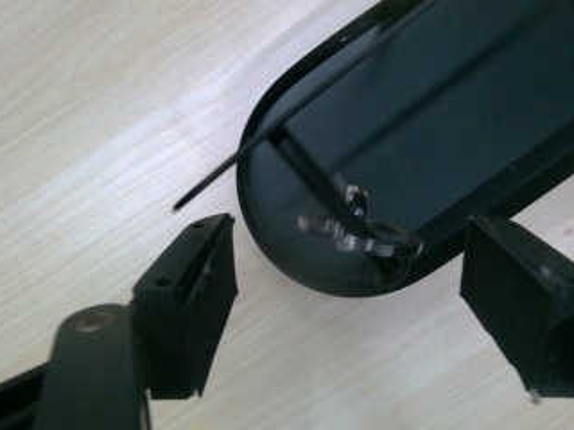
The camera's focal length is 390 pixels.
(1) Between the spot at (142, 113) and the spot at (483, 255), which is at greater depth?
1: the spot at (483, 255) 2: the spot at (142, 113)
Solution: 2: the spot at (142, 113)
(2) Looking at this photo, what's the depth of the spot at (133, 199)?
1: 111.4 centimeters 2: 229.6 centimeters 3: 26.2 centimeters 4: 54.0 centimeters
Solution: 3: 26.2 centimeters
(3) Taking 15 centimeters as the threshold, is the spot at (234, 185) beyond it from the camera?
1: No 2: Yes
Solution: 2: Yes
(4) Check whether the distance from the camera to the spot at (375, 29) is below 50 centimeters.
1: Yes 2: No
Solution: 1: Yes
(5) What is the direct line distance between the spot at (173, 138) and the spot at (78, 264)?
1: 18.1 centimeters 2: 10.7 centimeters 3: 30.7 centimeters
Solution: 2: 10.7 centimeters
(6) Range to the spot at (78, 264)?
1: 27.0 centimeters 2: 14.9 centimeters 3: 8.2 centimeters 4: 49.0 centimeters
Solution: 1: 27.0 centimeters
